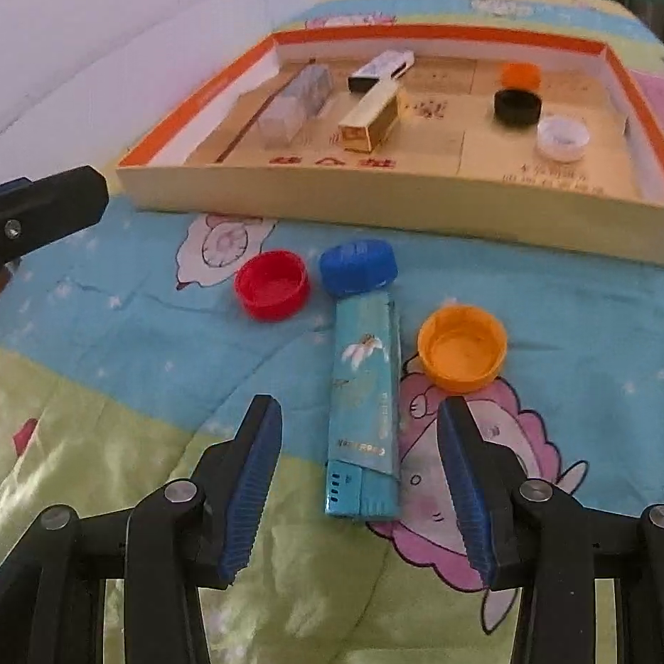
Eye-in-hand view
### Hey, quick question: would the teal box at (368, 352) be too wide for the gripper if the fingers open to 1 centimeter?
yep

### Say right or left: which way should the orange cap at (463, 343) move to be centred horizontally in this photo?
left

